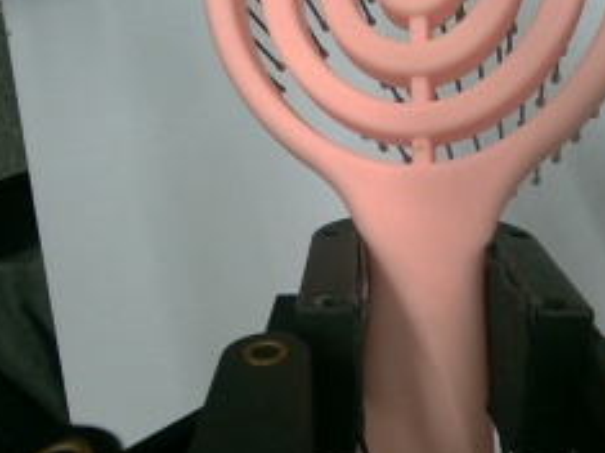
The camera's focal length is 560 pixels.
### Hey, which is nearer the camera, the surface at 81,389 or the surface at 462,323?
surface at 462,323

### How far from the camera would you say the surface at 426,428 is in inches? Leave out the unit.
3.2

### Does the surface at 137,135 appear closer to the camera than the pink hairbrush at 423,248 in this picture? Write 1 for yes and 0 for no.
0

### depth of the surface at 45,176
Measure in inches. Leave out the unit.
11.0

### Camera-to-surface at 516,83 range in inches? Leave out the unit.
3.4

